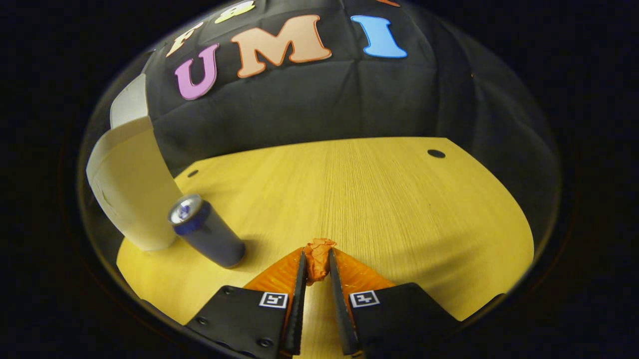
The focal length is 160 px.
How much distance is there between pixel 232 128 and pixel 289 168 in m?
0.453

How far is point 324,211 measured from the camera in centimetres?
29.6

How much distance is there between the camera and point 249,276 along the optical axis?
20.1 cm

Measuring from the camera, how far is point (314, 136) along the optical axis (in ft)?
2.199

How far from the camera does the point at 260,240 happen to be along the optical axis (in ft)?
0.850

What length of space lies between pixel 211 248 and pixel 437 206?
0.377 m

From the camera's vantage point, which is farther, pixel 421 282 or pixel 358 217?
pixel 358 217

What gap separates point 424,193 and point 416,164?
0.469 feet

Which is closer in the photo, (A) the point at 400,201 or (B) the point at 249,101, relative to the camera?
(A) the point at 400,201

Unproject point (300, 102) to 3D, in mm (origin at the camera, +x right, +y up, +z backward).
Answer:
(-59, 426, -567)

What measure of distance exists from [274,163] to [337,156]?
0.200m

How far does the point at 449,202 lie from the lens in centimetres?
24.6

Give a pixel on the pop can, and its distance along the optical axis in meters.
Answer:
(205, 230), 0.162 meters

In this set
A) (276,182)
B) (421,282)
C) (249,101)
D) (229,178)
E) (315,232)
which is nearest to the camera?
(421,282)

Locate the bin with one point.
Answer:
[131, 194]

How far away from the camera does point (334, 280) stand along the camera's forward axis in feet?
0.315

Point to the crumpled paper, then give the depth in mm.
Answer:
(318, 259), 137 mm

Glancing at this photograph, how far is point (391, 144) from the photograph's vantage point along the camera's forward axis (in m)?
0.510

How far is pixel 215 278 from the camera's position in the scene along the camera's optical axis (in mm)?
196

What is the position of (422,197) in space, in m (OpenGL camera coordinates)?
(0.211, -0.004, -0.277)
